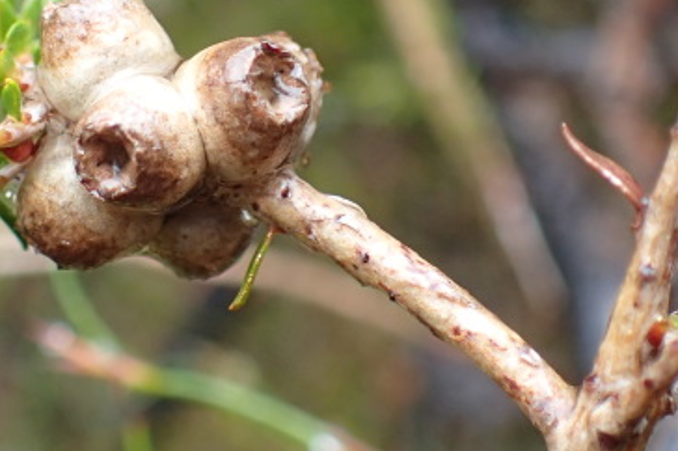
depth reading for the brown woody fruit @ [252, 105] - 2.3 inches.
distance from camera to the seed capsule cluster @ [155, 135] - 2.2 inches.
the surface at [250, 164] depth - 2.3 inches.
the surface at [88, 73] z-depth - 2.4 inches.
the surface at [382, 265] depth estimate - 2.3 inches.
